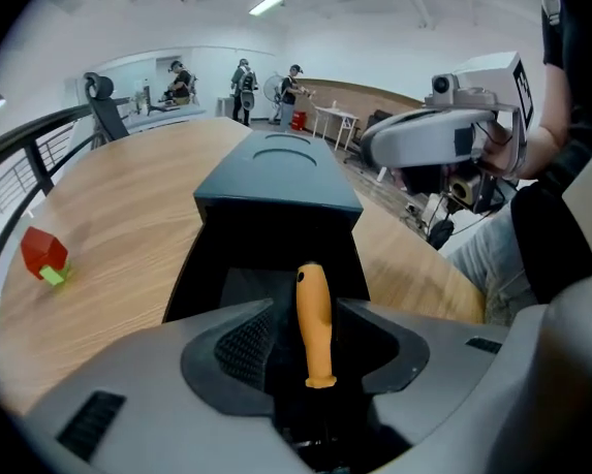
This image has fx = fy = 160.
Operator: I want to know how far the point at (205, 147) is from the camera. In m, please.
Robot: 0.364 meters.
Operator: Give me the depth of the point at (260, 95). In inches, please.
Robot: 148.6 inches.
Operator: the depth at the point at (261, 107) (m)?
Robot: 4.085 meters.
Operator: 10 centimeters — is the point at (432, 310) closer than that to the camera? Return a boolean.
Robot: False
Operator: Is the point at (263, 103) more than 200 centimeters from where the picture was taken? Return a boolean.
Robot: True
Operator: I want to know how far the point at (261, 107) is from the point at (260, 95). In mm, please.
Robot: 407 millimeters.
